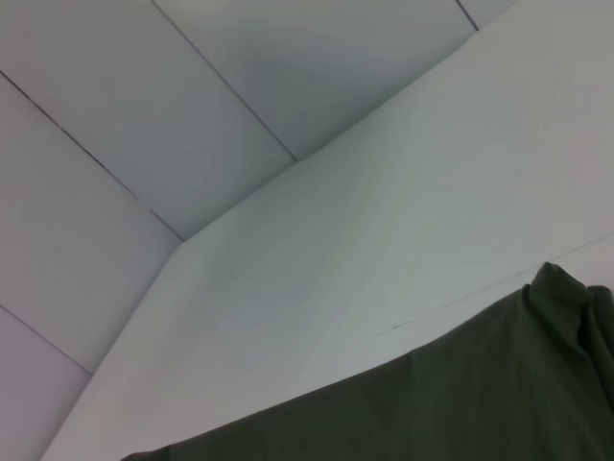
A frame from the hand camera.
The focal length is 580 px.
camera-to-pixel (245, 30) distance (centimeters) = 99.6
camera-nearest of pixel (200, 192) and pixel (444, 262) = pixel (444, 262)
pixel (200, 192) ↔ pixel (444, 262) distance (centimeters) = 82.6
sensor-to-pixel (251, 289) distance (centimeters) = 80.0
